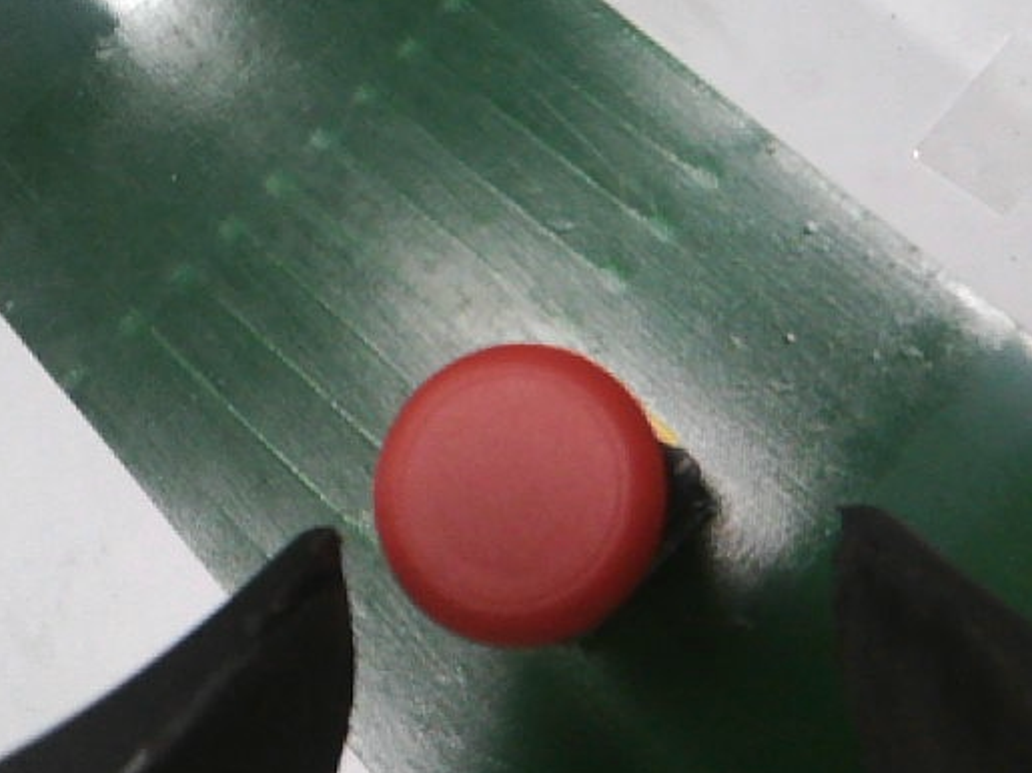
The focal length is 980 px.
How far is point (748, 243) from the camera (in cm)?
20.5
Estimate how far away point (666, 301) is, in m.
0.204
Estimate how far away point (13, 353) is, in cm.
30.7
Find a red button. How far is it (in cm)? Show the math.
Location: (522, 477)
Edges: (521, 345), (521, 643)
Size in the image = 643 - 345 = 298 px
True size: about 4.0 cm
Depth = focal length * true size / size in the image = 980 * 4.0 / 298 = 13.2 cm
